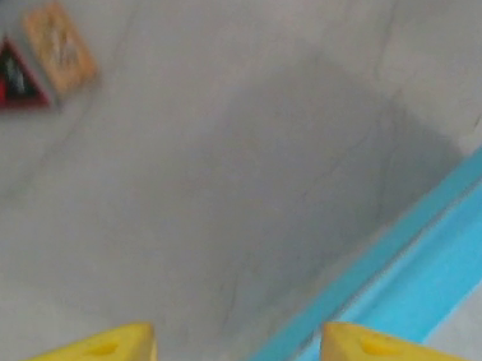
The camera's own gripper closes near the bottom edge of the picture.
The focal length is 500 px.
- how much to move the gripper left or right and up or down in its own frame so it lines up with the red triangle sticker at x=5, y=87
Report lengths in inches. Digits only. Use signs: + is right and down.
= (-6, 1)
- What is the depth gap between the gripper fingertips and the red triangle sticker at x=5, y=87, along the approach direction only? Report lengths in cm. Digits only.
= 24
